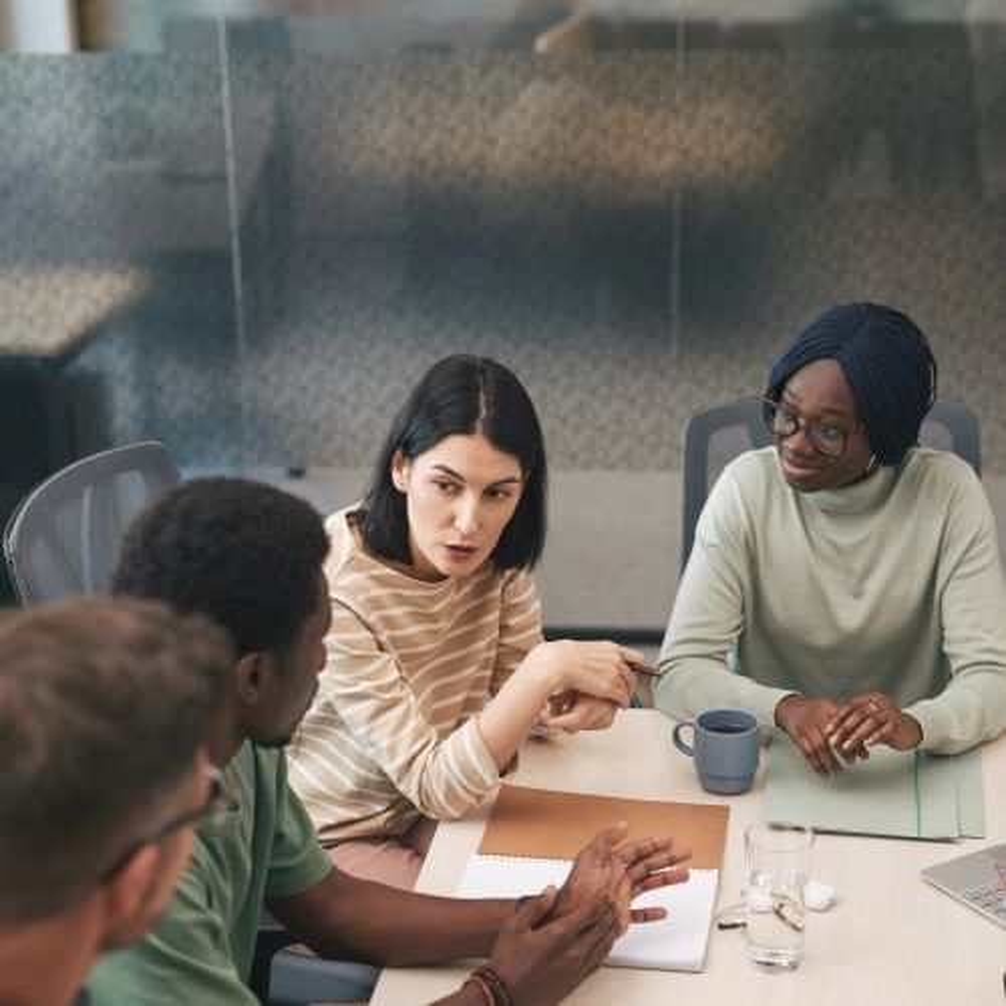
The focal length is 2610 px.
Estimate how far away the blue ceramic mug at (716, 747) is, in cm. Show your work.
Edge pixels: (673, 743), (760, 743)
Actual size ≈ 8.5 cm
Apparent size = 760 − 673 = 87 px
Depth = focal length × actual size ÷ apparent size = 2610 × 8.5 ÷ 87 = 255.0 cm
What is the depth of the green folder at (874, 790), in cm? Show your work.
Edge pixels: (763, 783), (984, 797)
Actual size ≈ 21.6 cm
Apparent size = √((984 − 763)² + (797 − 783)²) = 221 px
Depth = focal length × actual size ÷ apparent size = 2610 × 21.6 ÷ 221 = 255.1 cm
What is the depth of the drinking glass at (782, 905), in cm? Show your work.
Edge pixels: (778, 822), (776, 969)
Actual size ≈ 13.1 cm
Apparent size = √((778 − 776)² + (969 − 822)²) = 147 px
Depth = focal length × actual size ÷ apparent size = 2610 × 13.1 ÷ 147 = 232.6 cm
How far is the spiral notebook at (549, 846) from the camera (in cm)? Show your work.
Edge pixels: (464, 867), (718, 892)
Actual size ≈ 23.9 cm
Apparent size = √((718 − 464)² + (892 − 867)²) = 255 px
Depth = focal length × actual size ÷ apparent size = 2610 × 23.9 ÷ 255 = 244.6 cm
